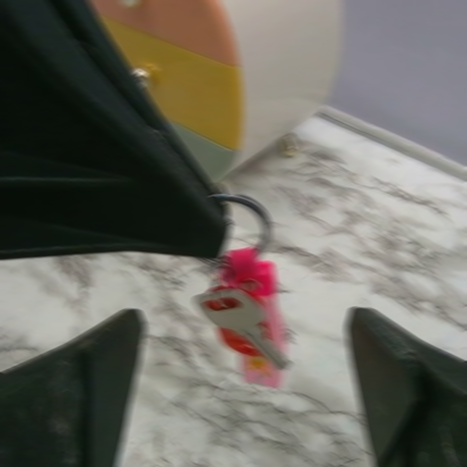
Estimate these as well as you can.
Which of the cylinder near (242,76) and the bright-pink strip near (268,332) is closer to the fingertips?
bright-pink strip
